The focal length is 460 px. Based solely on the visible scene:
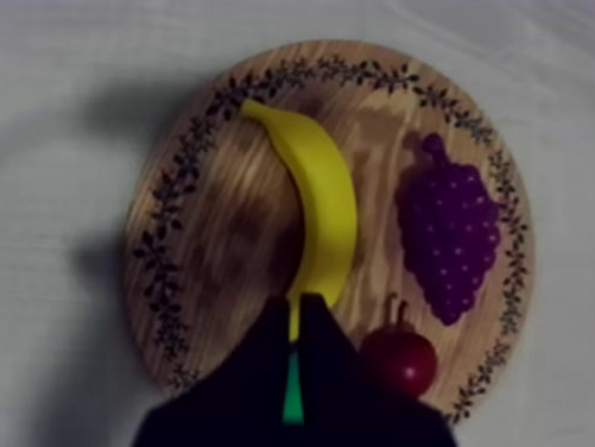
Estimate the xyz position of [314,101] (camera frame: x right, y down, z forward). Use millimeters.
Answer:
(11, -79, 293)

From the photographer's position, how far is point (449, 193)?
0.277m

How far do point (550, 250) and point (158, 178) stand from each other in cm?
32.5

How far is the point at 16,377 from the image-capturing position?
0.241 m

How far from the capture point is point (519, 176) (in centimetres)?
33.9

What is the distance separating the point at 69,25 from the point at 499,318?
0.373 m

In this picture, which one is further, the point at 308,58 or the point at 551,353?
the point at 551,353

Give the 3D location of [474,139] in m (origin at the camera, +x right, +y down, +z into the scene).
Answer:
(0.134, -0.064, 0.328)

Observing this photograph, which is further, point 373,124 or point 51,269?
point 373,124

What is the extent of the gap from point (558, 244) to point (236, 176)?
28.9 cm

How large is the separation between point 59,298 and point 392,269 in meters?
0.218

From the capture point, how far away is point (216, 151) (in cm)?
27.3

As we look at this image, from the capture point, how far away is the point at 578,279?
1.240 ft

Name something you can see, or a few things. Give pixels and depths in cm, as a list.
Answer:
- small red fruit [399,358]: 27.4 cm

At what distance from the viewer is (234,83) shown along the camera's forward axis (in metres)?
0.274

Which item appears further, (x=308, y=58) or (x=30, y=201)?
(x=308, y=58)

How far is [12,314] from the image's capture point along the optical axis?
9.49 inches

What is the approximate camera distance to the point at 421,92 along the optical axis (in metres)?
0.315
